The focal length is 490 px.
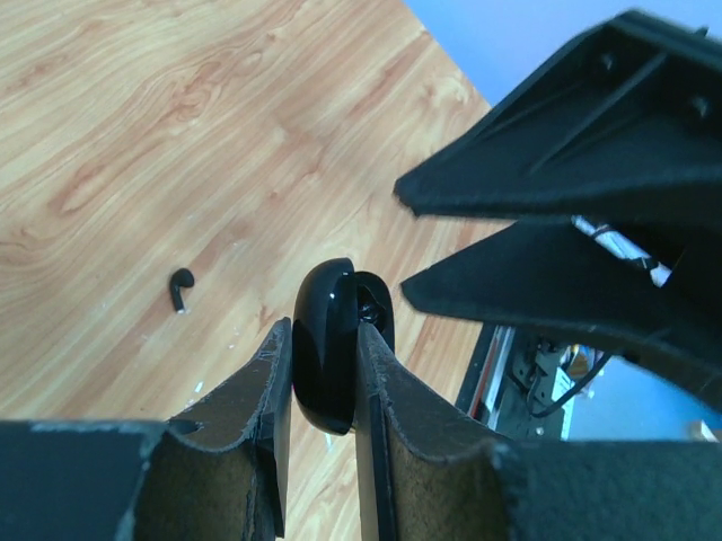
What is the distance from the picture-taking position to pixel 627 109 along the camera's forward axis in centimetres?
14.0

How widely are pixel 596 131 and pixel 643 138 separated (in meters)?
0.012

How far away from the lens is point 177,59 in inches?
16.12

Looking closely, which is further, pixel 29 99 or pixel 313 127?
pixel 313 127

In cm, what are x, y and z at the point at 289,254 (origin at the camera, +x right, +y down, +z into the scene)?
(-6.2, -1.4, 41.5)

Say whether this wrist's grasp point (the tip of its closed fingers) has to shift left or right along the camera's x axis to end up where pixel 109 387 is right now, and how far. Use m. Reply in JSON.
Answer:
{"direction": "left", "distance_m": 0.147}

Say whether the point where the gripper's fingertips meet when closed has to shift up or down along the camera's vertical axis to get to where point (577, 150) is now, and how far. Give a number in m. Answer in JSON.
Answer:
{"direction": "up", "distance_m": 0.052}

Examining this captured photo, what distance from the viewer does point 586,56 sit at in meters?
0.150

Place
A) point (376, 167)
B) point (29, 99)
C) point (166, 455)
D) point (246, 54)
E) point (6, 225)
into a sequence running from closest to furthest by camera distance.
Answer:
1. point (166, 455)
2. point (6, 225)
3. point (29, 99)
4. point (246, 54)
5. point (376, 167)

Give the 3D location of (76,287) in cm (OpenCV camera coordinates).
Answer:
(-18.4, 1.1, 30.2)

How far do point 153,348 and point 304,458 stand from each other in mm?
137

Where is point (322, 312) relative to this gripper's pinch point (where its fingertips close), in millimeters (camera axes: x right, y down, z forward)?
(0, -7, -12)

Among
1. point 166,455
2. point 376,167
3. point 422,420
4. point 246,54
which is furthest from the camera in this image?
point 376,167

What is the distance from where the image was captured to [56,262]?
299 mm

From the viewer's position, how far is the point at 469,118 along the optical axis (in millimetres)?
676

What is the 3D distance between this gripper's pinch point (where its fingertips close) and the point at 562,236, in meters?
0.103

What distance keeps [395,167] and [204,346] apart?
0.301 m

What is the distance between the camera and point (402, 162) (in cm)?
55.2

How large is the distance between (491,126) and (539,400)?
47.4 cm

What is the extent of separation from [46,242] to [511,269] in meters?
0.282

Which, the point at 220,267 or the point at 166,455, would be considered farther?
the point at 220,267

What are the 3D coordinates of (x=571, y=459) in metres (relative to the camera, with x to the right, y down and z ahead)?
(0.015, 0.013, 0.034)

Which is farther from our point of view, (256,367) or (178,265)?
(178,265)

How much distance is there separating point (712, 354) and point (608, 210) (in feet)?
0.230

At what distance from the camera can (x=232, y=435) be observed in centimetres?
6.8

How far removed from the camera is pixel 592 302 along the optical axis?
17.3cm

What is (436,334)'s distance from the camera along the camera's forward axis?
0.494 meters
